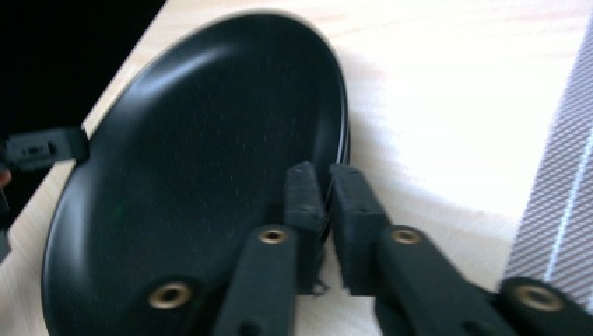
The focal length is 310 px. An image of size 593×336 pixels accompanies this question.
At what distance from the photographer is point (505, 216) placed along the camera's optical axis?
0.412 feet

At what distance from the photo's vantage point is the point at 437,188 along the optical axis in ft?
0.471

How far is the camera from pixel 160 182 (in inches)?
8.41

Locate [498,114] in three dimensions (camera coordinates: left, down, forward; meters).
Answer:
(-0.097, -0.026, 0.144)

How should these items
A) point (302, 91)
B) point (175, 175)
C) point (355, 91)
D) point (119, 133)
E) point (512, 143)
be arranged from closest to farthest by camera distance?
point (512, 143) < point (302, 91) < point (355, 91) < point (175, 175) < point (119, 133)

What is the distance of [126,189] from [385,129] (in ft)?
0.599

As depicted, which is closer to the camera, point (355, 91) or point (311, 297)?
point (311, 297)

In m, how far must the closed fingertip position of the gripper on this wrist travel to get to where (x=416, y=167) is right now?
0.066

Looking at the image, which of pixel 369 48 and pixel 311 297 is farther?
pixel 369 48

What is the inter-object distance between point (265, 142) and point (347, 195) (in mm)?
110

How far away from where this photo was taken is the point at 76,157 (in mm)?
215

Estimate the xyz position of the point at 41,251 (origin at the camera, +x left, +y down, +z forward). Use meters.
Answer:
(0.239, 0.079, 0.283)

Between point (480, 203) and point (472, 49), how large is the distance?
8.8 centimetres

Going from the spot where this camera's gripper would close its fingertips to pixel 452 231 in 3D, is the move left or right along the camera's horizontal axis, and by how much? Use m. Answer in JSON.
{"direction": "right", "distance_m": 0.060}

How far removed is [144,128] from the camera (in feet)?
0.765

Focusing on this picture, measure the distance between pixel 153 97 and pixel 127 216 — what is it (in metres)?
0.093

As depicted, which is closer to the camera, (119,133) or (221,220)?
(221,220)

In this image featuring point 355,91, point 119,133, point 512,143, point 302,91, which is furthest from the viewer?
point 119,133

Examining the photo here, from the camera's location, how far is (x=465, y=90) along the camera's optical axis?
0.157 metres

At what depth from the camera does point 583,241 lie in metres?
0.111

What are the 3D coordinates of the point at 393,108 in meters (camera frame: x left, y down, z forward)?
(-0.056, -0.034, 0.173)

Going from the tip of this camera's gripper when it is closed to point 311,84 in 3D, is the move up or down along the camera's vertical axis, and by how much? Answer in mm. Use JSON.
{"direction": "up", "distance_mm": 51}

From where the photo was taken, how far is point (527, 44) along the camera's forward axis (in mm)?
152

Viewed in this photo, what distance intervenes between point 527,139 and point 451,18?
0.294 ft

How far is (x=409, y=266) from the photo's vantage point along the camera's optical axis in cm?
6.1

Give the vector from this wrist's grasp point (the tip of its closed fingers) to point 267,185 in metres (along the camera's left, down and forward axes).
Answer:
(0.025, 0.004, 0.064)

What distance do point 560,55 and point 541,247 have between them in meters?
0.093
